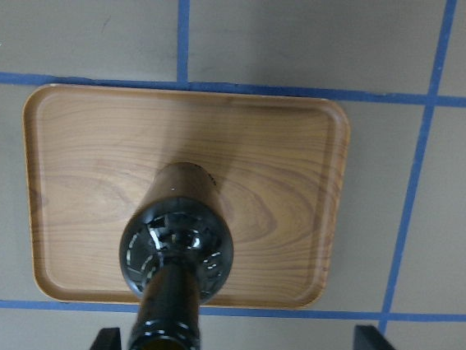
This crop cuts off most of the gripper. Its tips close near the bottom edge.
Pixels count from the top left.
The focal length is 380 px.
Say how the jaws should travel, in their own frame, to arrive at the tray at (x=99, y=142). left: 118 mm / up: 91 mm / forward: 231 mm
